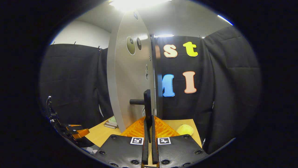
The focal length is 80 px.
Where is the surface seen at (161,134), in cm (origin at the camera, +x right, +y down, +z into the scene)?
(1.5, 6.7, 7.3)

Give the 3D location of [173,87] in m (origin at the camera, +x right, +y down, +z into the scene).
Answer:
(0.289, 0.027, 0.855)

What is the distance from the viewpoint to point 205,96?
29.22 inches

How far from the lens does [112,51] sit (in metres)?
0.08

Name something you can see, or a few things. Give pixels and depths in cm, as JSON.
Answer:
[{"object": "swung-out grey door", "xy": [127, 81], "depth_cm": 11.9}]

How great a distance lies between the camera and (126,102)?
0.11m

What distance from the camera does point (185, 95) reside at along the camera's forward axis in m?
0.84

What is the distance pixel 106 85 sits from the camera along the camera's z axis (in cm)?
84.7

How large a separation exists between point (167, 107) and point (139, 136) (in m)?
0.86

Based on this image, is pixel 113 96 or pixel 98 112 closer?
pixel 113 96

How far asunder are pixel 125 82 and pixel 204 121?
1090 millimetres

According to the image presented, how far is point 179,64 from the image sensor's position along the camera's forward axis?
85.3 centimetres

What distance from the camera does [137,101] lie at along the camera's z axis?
0.12m

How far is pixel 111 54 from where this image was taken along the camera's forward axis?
0.09 meters

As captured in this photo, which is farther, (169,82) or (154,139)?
(169,82)

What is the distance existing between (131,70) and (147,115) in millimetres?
93

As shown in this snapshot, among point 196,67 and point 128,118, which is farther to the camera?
point 196,67

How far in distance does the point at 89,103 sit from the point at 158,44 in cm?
132.2
